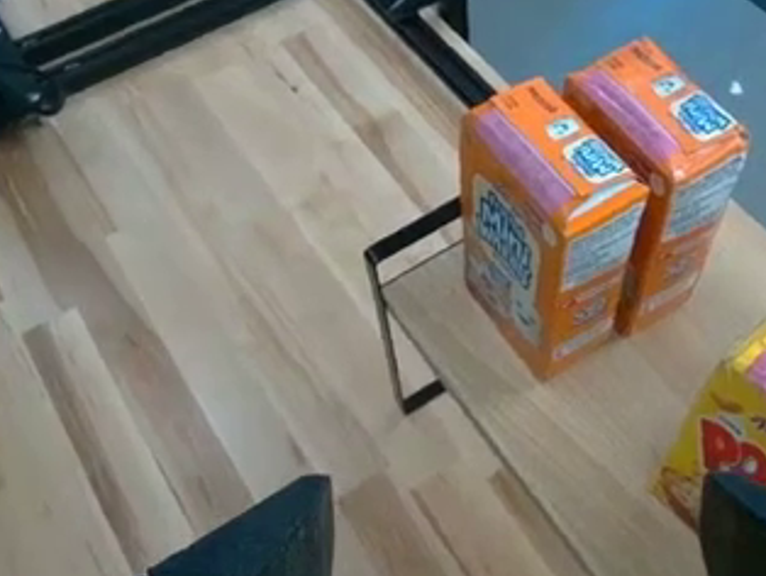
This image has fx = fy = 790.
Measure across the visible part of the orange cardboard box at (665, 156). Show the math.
Real size ~ 11.8 cm
Opposite edges: (639, 39), (695, 285)
Size in pixels = sqrt((695 - 639)**2 + (285 - 39)**2) = 252 px
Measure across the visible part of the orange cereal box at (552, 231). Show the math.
Real size ~ 11.0 cm
Opposite edges: (466, 118), (614, 312)
Size in pixels = sqrt((614 - 466)**2 + (312 - 118)**2) = 244 px
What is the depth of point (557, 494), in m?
0.369
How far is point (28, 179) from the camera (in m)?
0.670
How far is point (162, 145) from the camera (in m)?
0.684
